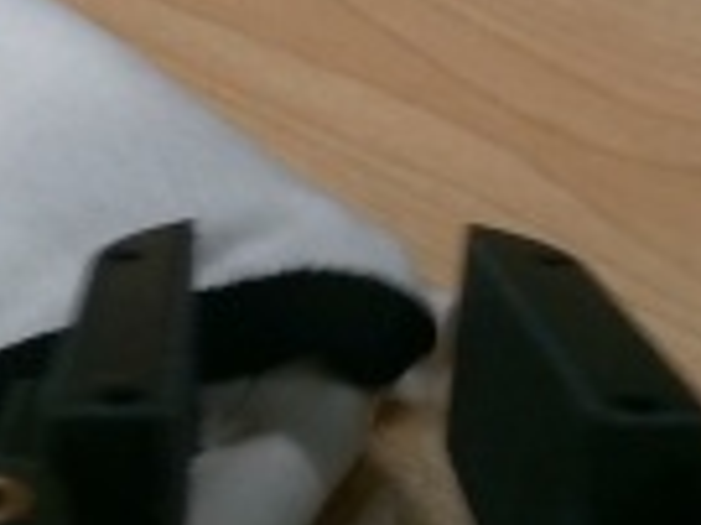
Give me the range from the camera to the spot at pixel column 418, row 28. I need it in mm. 155 millimeters
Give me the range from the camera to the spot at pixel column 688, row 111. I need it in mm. 154 millimeters
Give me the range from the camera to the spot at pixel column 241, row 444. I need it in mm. 95 millimeters
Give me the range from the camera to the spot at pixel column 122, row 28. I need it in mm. 147 millimeters
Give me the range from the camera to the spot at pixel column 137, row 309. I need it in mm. 82 millimeters
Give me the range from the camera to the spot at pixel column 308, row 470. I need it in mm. 101 millimeters
